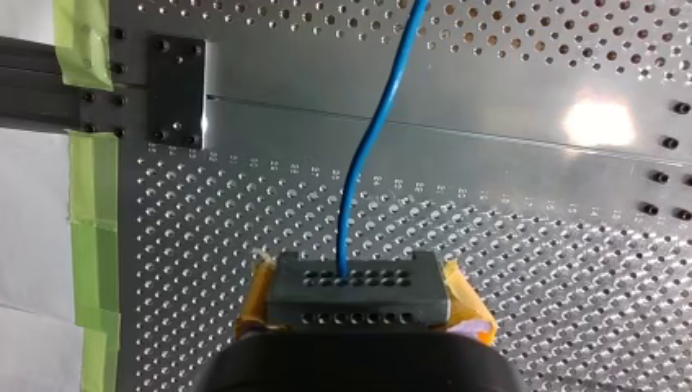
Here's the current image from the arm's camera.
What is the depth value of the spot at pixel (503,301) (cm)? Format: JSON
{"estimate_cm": 48.3}

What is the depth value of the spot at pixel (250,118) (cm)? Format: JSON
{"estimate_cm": 46.0}

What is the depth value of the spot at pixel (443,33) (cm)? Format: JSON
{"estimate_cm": 42.4}

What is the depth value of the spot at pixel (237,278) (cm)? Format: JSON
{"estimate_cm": 50.5}

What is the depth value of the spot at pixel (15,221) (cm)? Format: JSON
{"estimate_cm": 51.4}

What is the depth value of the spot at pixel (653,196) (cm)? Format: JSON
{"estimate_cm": 44.2}

